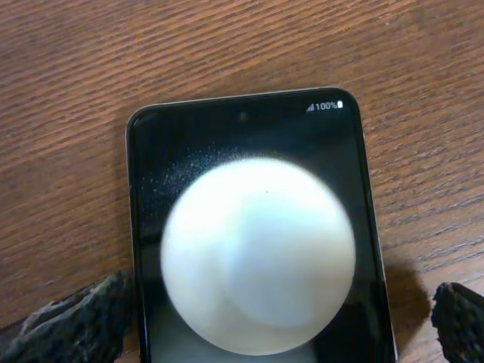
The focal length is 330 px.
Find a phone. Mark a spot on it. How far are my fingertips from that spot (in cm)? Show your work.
Where the fingertips would meet: at (286, 297), depth ≈ 9.5 cm
Phone: at (279, 139), depth ≈ 10.2 cm
Forward = object depth − fingertip depth = 10.2 − 9.5 = 0.7 cm
Right of the fingertips ≈ -0.2 cm
Down from the fingertips ≈ -4.7 cm
Straight-line distance = √(forward² + right² + down²) = √(0.7² + (-0.2)² + (-4.7)²) = 4.8 cm
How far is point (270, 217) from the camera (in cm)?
9.9
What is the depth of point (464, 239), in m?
0.107
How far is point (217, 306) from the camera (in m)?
0.094
